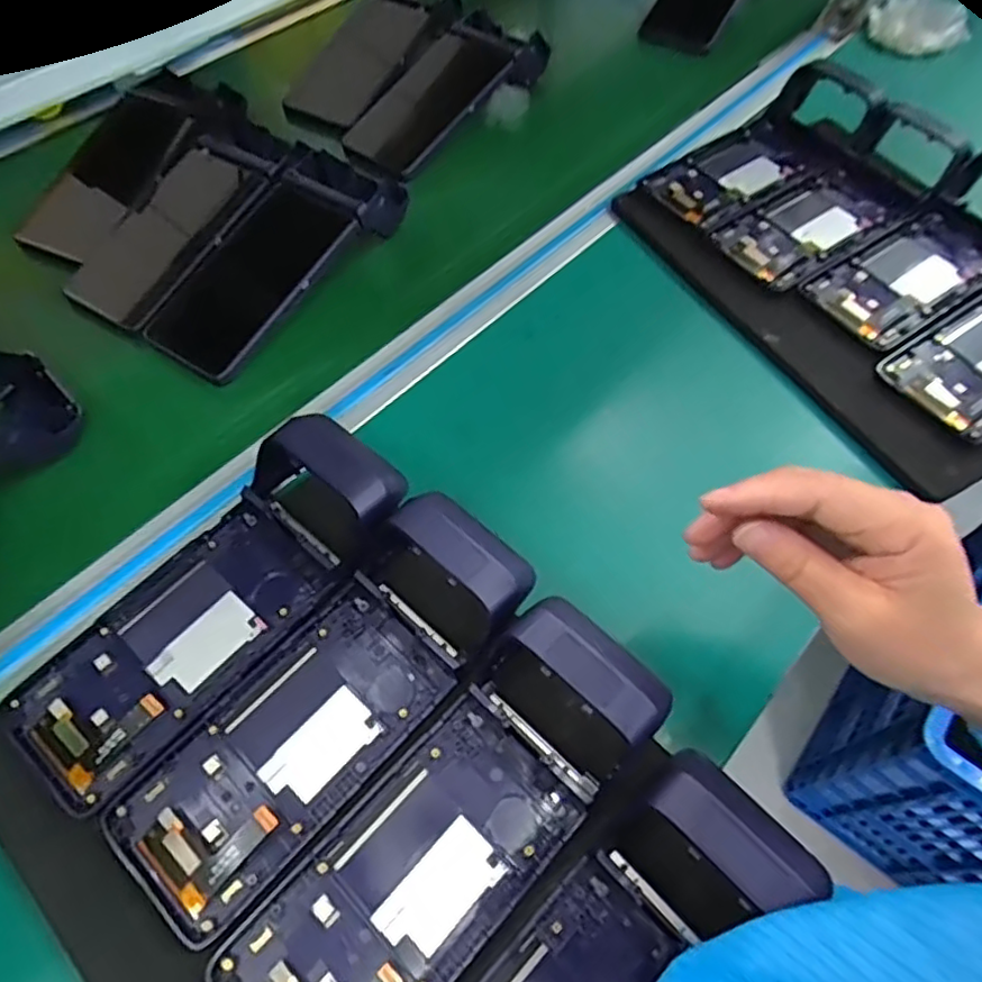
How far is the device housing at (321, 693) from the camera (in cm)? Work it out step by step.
Opposite edges: (491, 532), (149, 892)
Physical size ≈ 24.8 cm
Size in pixels = √((491 − 149)² + (892 − 532)²) = 497 px
Focal length ≈ 690 px
Distance from the camera = focal length × physical size ÷ size in pixels = 690 × 24.8 ÷ 497 = 34.4 cm
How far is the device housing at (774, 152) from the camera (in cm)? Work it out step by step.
Opposite edges: (672, 213), (862, 77)
Physical size ≈ 19.3 cm
Size in pixels = √((862 − 672)² + (213 − 77)²) = 234 px
Distance from the camera = focal length × physical size ÷ size in pixels = 690 × 19.3 ÷ 234 = 56.9 cm
